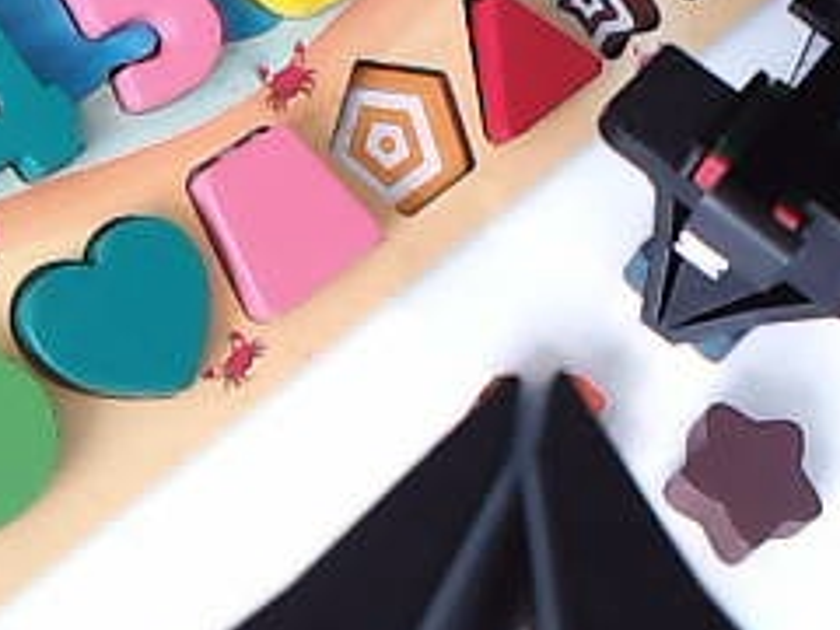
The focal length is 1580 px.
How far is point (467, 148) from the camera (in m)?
0.385
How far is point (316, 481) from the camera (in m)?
0.334
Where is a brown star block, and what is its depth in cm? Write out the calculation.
Pixel: (743, 488)
Edges: (697, 425), (795, 530)
Apparent size = sqrt((795 - 697)^2 + (530 - 425)^2) = 144 px
Actual size: about 3.2 cm
Distance = focal length * actual size / apparent size = 1580 * 3.2 / 144 = 35.1 cm
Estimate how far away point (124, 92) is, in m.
0.329
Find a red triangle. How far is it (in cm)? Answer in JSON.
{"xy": [533, 68], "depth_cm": 40.2}
